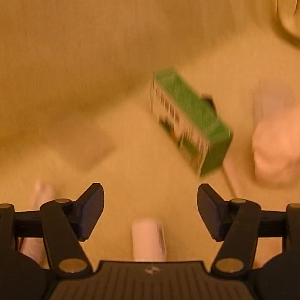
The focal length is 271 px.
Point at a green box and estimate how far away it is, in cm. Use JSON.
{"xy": [190, 119], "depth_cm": 25.0}
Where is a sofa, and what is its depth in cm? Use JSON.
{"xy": [15, 21], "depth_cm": 19.6}
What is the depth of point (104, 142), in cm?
30.2
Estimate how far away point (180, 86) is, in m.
0.28
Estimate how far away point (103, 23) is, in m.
0.26
